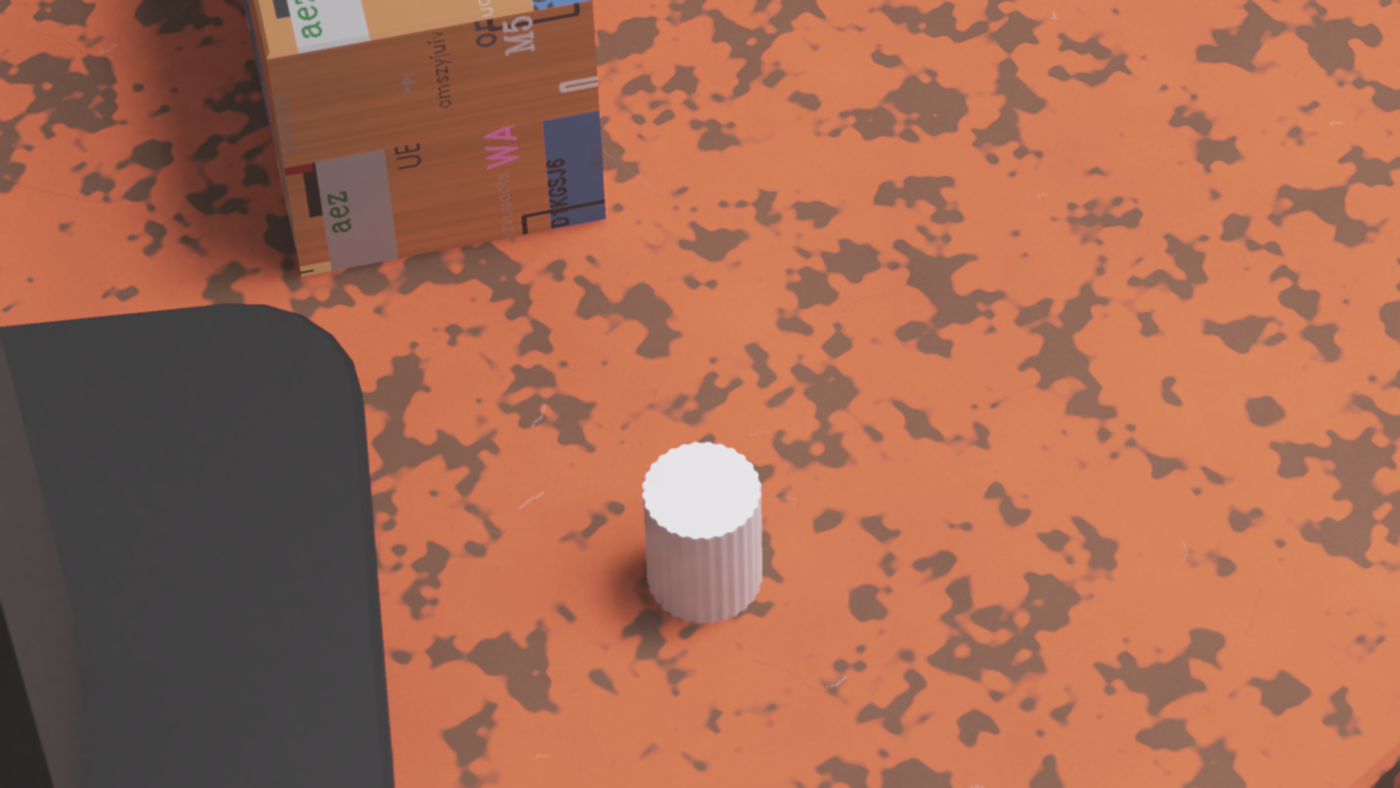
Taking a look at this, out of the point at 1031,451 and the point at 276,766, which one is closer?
the point at 276,766

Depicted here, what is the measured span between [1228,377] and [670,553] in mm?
123

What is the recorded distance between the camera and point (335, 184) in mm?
789

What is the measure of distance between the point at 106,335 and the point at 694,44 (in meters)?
0.142

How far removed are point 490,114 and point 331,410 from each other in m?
0.065

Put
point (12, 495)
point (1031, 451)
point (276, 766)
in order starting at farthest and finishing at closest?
1. point (1031, 451)
2. point (276, 766)
3. point (12, 495)

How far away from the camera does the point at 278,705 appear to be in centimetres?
73.7

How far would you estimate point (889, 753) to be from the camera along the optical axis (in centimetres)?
74.0

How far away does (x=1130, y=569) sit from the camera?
2.504 feet

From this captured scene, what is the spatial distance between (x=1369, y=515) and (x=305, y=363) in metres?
0.207

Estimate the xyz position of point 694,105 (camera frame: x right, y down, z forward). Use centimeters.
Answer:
(-0.1, -6.0, 83.4)

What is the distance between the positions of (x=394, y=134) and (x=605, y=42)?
79 millimetres

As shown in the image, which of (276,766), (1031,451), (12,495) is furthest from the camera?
(1031,451)

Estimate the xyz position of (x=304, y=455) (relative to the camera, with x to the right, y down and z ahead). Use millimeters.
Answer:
(-75, 12, 771)

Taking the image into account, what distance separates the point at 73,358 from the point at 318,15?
85mm

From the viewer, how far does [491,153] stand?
792 millimetres

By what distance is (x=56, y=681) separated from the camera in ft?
2.274

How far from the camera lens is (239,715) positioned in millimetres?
736

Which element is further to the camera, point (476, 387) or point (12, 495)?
point (476, 387)

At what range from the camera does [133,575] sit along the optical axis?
2.477 feet

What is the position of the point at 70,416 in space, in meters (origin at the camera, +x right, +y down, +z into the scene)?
(-0.121, 0.004, 0.777)

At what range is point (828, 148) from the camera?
0.827 meters
